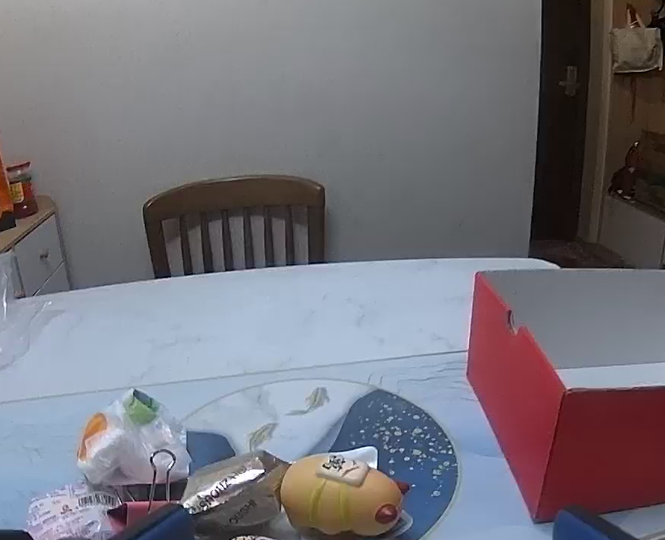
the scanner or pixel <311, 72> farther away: no scanner visible
gold foil packet position in the image: <231, 489>
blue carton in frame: NO
